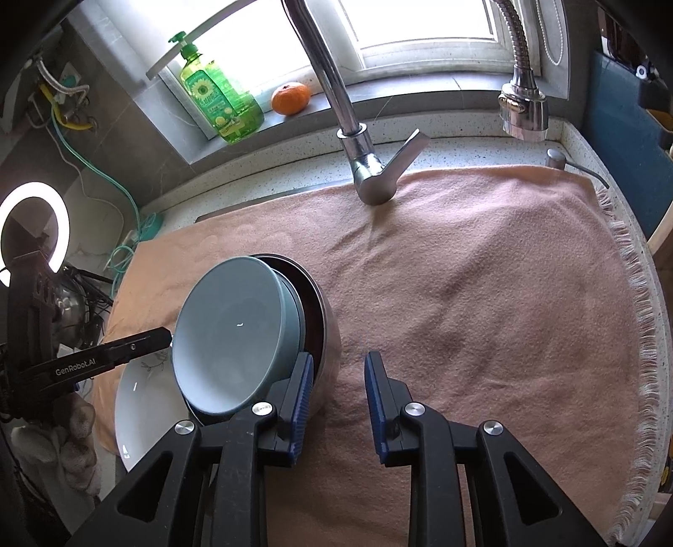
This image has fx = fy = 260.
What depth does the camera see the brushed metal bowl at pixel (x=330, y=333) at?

15.6 cm

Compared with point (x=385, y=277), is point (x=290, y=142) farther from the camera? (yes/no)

yes

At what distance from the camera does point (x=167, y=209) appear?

63.6 cm

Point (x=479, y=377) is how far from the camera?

16.7 cm

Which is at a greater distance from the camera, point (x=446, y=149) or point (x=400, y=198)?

point (x=446, y=149)

